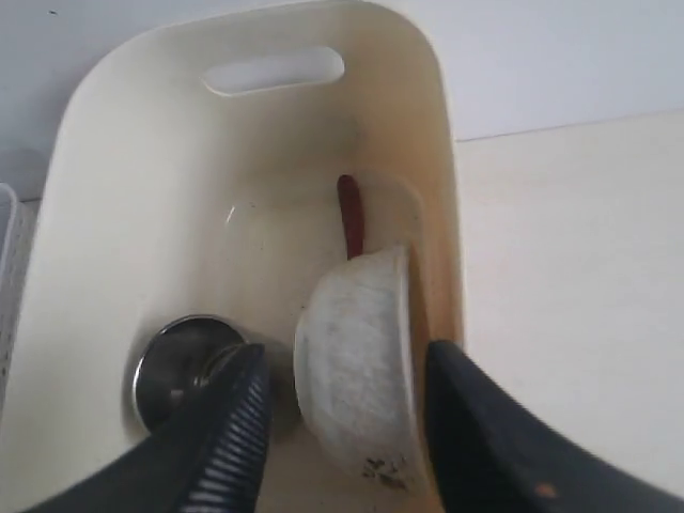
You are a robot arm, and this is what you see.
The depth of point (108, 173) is 269 millimetres.
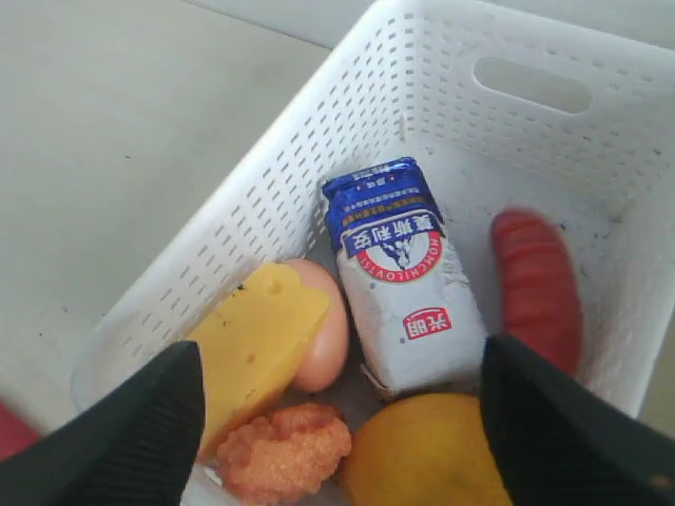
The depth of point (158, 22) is 399 millimetres.
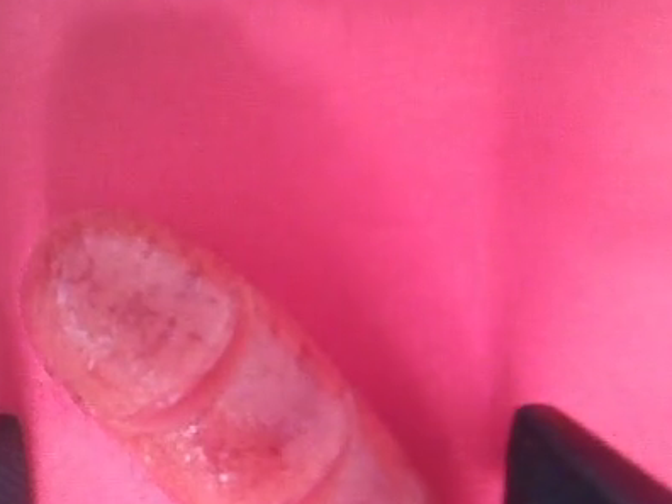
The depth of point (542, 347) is 134 millimetres.
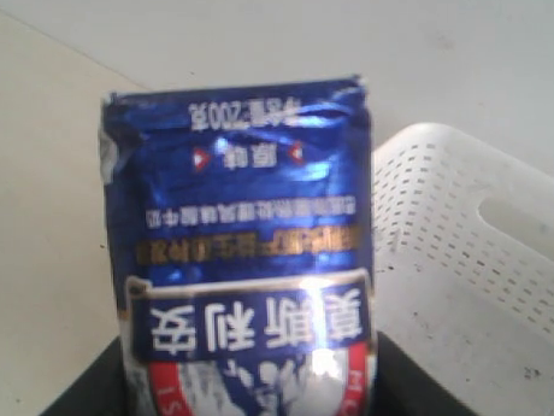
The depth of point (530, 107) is 296 millimetres.
